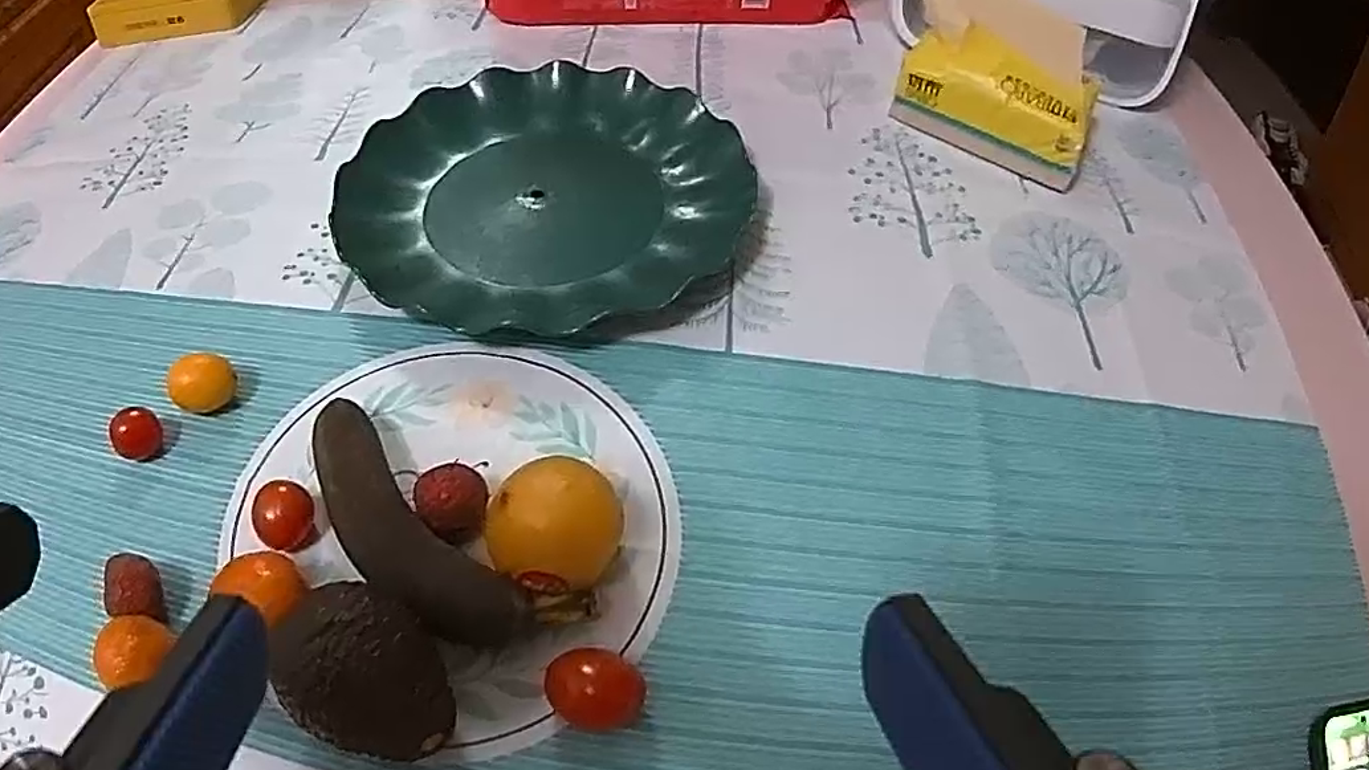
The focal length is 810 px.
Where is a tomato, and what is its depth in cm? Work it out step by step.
Location: (594, 687)
Edges: (542, 689), (647, 689)
Apparent size = 647 - 542 = 105 px
Real size ≈ 3.7 cm
Distance from the camera = focal length * real size / apparent size = 810 * 3.7 / 105 = 28.5 cm
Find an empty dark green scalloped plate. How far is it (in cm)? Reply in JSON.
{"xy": [542, 200], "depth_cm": 46.1}
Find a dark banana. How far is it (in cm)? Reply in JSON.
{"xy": [402, 538], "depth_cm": 30.5}
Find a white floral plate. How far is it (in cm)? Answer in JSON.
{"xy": [643, 473], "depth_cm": 35.3}
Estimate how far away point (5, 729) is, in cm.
28.1
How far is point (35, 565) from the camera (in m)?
0.129
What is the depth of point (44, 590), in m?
0.326
